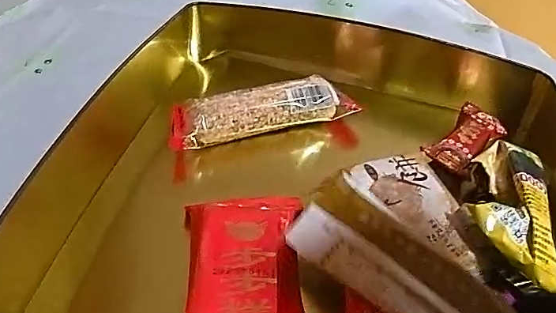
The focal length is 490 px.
If a sideways scanning beam hits the cereal bar after the brown-and-white packet at [392, 256], is it travelling toward the left or right?
1: right 2: left
-> 2
Taking image rows numbered from the top, is the row of the cereal bar minus the row of the brown-and-white packet at [392, 256] negative or positive?
1: negative 2: positive
-> 1
A person stands across from the camera looking straight at it. To that person, is the brown-and-white packet at [392, 256] on the left or right side of the red packet at [246, 280]?
1: right 2: left
-> 2
Reading the image from its top edge downward, does the cereal bar come before the red packet at [246, 280]?
1: no 2: yes
-> 2
